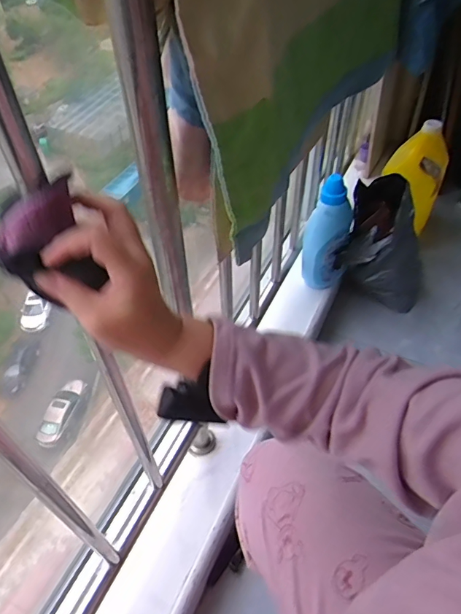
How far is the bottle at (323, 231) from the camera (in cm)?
110.3
